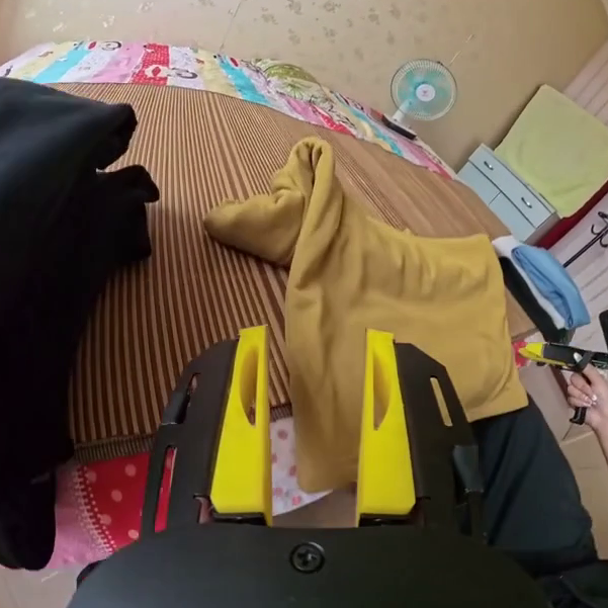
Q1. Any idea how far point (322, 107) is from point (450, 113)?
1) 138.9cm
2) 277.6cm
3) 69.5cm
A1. 1

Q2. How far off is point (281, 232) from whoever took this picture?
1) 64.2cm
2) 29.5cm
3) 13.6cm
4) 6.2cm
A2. 2

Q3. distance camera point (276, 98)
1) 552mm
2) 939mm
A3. 2

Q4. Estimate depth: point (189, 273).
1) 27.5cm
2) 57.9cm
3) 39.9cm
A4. 1

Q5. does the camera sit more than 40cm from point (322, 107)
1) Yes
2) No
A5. 1

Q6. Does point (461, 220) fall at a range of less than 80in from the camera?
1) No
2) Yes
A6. 2

